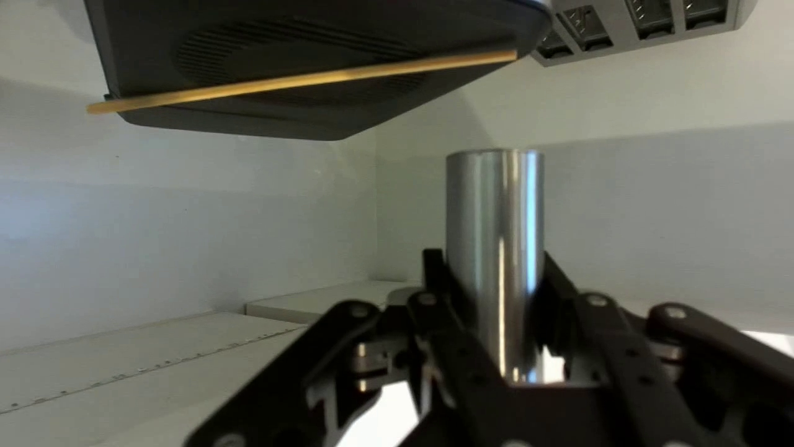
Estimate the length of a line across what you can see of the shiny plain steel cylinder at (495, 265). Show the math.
Real size ≈ 2.8 cm
Edge pixels: (449, 267), (543, 264)
Size in the image = √((543 − 449)² + (267 − 264)²) = 94 px
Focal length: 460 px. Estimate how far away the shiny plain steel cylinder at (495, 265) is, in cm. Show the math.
Distance = focal length × real size / size in the image = 460 × 2.8 / 94 = 13.7 cm
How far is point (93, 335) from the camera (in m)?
0.46
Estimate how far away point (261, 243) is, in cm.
63.9
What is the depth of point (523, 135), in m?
0.71
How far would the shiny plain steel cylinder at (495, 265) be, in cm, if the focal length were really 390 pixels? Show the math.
Distance = focal length × real size / size in the image = 390 × 2.8 / 94 = 11.6 cm
